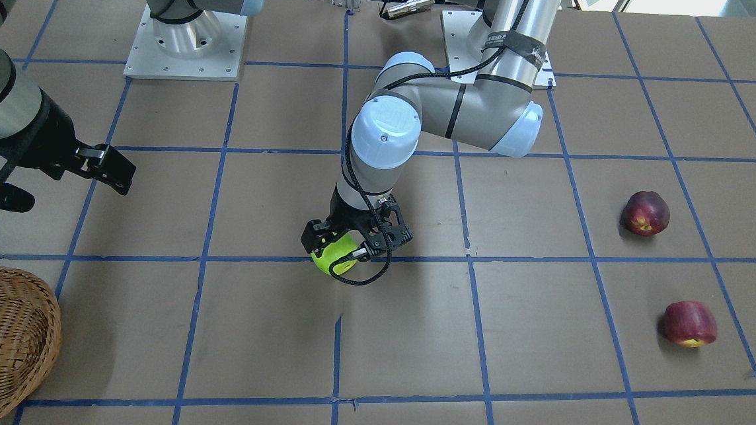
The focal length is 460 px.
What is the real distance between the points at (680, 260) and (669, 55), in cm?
57.0
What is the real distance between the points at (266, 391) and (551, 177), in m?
0.683
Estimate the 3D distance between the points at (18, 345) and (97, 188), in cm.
30.4
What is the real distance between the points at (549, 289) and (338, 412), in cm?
43.0
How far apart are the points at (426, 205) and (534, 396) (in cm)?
38.3
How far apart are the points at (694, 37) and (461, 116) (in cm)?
99.9
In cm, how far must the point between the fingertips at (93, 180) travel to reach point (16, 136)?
16.0
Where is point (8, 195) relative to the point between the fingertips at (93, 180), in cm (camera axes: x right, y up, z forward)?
2.6, -1.9, -17.1
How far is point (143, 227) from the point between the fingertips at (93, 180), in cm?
28.3
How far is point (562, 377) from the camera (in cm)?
76.7
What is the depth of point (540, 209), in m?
0.921
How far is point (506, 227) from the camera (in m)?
0.901
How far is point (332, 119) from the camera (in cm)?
101.2
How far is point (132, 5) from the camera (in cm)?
116.0
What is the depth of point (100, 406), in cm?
71.3
